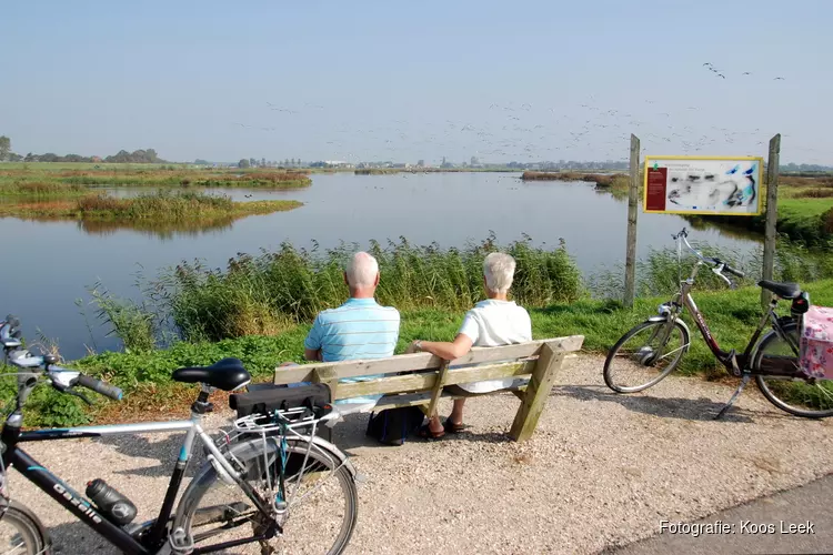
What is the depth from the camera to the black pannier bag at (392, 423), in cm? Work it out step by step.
Edge pixels: (366, 429), (422, 424)
Physical span across the view ≈ 35.3 cm
Span in pixels = √((422 − 366)² + (429 − 424)²) = 56 px
Focal length ≈ 670 px
Depth = focal length × physical span / span in pixels = 670 × 35.3 / 56 = 422.3 cm
